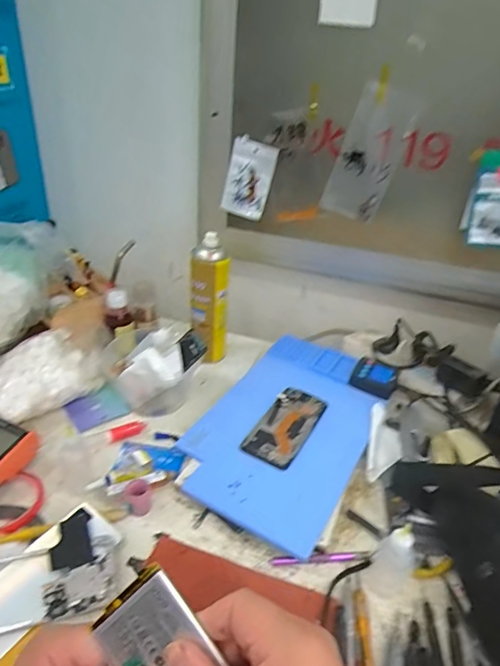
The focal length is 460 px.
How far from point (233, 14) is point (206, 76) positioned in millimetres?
91

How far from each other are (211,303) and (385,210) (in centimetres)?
32.1

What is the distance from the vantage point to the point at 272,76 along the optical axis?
0.69 metres

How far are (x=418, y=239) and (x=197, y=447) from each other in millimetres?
486

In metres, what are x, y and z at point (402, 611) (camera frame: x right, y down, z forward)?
(0.159, 0.291, 0.477)

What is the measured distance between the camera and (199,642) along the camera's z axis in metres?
0.26

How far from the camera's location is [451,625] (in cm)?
46.4

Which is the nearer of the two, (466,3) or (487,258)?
(466,3)

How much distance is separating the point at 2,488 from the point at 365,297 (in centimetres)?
68.5

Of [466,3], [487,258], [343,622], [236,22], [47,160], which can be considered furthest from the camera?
[47,160]

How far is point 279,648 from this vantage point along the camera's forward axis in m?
0.23

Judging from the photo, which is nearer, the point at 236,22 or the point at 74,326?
the point at 236,22

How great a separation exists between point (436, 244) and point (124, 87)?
73.9cm

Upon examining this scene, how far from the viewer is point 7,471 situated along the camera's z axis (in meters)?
0.56

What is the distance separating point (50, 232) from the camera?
29.76 inches

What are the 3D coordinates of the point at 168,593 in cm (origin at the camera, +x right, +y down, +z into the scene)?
(-4.8, 15.3, 26.8)

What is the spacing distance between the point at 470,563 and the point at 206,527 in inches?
11.54

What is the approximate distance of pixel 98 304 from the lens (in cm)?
79.8

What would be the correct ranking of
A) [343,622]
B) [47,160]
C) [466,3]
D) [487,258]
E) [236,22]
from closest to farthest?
[343,622]
[466,3]
[236,22]
[487,258]
[47,160]

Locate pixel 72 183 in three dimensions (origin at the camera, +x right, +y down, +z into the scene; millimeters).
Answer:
(-375, -317, 968)

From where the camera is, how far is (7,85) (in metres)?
0.86

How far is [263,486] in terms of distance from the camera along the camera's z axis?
22.70 inches
